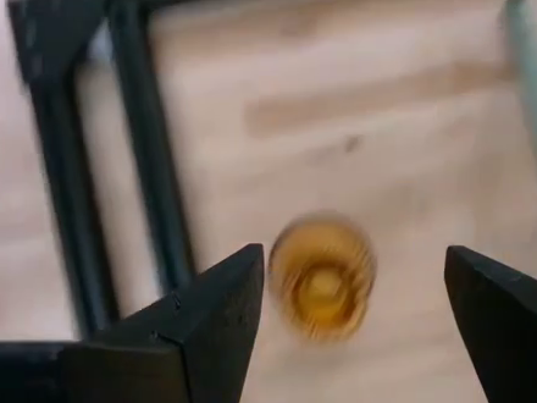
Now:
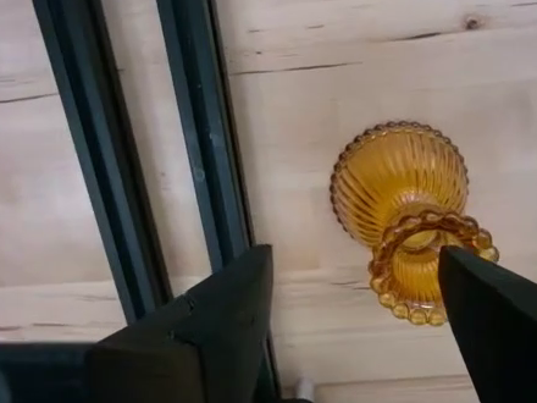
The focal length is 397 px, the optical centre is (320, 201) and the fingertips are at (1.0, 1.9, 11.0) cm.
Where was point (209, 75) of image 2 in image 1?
[169, 195]
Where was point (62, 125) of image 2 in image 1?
[51, 252]
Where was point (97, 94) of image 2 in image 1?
[82, 223]
